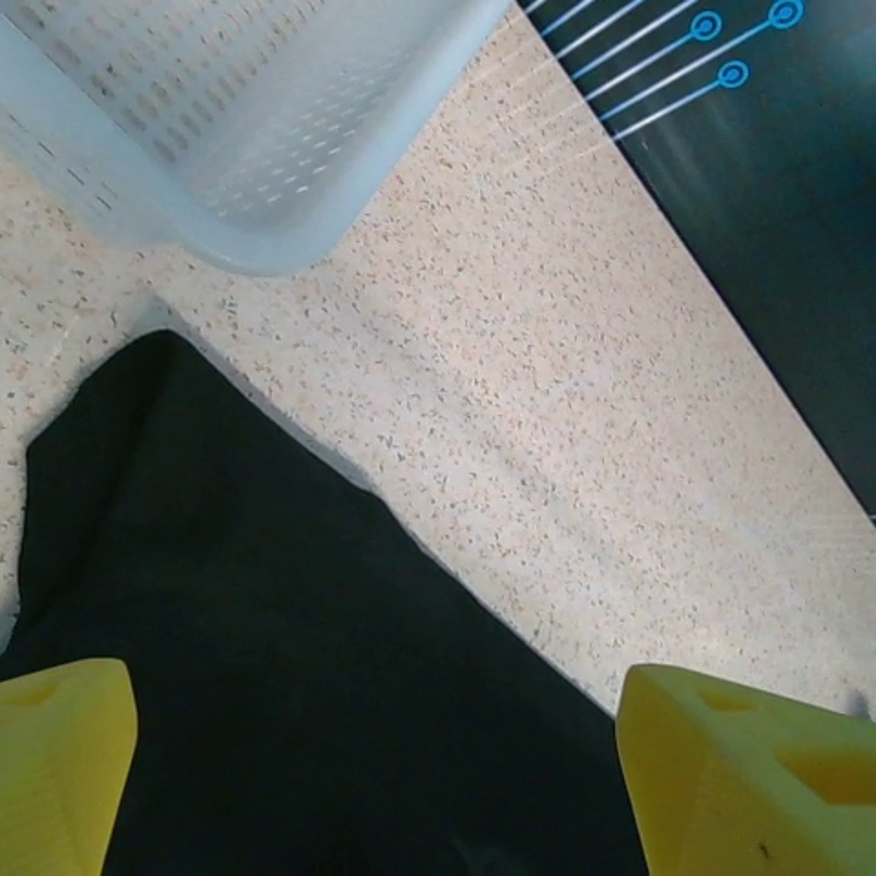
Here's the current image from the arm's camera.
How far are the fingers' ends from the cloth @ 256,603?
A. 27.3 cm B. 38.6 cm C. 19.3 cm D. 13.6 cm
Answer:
C
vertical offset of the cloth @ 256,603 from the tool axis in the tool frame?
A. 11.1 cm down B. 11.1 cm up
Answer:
A
